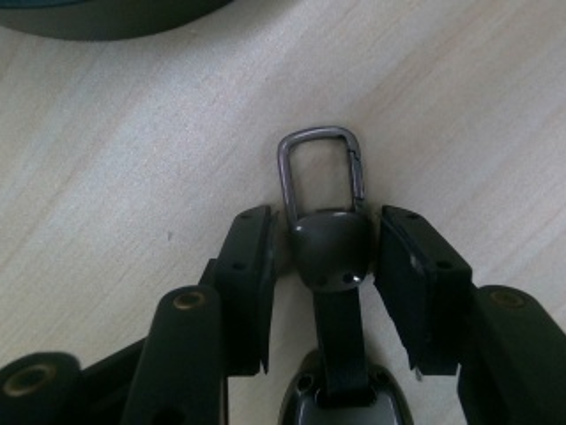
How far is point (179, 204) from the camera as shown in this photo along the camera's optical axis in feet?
0.353

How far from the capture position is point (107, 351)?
11.8 centimetres

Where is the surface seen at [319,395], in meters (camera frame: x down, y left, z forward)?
(0.042, -0.008, 0.088)

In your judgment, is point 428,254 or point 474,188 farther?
point 474,188

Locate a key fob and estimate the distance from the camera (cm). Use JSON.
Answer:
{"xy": [328, 254], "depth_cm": 8.7}

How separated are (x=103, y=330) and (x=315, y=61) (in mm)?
99

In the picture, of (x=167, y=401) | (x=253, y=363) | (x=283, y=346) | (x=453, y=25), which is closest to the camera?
(x=167, y=401)

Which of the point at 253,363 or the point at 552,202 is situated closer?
the point at 253,363

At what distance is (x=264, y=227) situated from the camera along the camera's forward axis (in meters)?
0.084

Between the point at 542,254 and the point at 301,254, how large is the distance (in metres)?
0.075

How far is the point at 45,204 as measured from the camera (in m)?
0.108

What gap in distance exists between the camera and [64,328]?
11.6 centimetres

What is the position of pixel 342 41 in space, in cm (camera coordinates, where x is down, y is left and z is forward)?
(-4.4, -1.5, 9.8)

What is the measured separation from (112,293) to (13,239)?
31mm

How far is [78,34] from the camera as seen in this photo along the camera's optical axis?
91 mm

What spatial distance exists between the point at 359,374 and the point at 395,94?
0.070 metres

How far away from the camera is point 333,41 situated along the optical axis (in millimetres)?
98

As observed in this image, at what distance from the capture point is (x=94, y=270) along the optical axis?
11.2 cm
